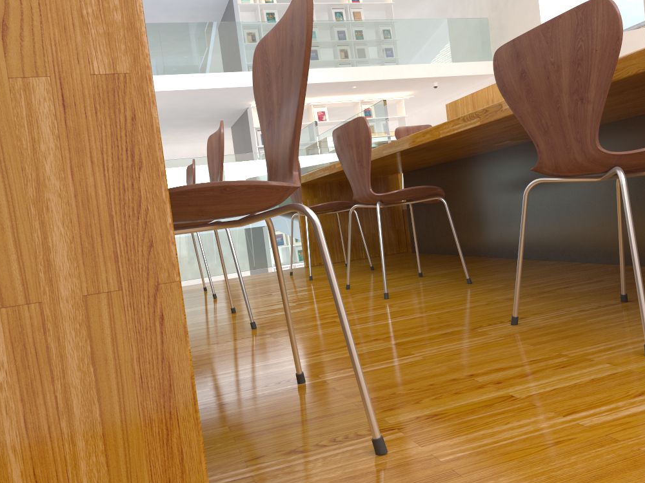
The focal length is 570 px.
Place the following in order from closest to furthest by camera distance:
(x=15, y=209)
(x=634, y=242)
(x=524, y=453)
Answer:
(x=15, y=209)
(x=524, y=453)
(x=634, y=242)

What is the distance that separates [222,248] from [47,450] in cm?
336

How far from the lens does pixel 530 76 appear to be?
1.29 meters

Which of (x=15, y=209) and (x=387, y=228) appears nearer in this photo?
(x=15, y=209)

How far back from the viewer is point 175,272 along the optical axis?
1.28 ft

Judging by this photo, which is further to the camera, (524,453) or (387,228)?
(387,228)

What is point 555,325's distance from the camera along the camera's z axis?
1411 mm

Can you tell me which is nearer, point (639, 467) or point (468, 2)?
point (639, 467)

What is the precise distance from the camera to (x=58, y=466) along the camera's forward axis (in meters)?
0.37

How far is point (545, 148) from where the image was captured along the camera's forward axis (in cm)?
132

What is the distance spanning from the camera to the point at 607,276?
2017 millimetres

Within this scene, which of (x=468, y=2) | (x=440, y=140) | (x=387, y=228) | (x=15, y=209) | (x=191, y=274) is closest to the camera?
(x=15, y=209)

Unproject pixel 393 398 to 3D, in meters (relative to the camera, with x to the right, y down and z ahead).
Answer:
(0.13, 0.28, 1.02)

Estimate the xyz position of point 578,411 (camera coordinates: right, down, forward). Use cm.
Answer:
(39, 26, 87)

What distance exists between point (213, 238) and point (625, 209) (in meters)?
2.86

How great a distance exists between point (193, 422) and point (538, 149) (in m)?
1.17

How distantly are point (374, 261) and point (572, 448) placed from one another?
2907 mm

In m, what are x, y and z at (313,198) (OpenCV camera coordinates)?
(-0.06, -0.29, 3.86)

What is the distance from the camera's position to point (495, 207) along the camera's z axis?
2.97 metres

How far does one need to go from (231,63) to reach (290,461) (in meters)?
8.26

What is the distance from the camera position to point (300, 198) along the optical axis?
3.15 meters

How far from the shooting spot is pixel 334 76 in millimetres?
8804

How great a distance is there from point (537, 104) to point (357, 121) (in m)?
0.95
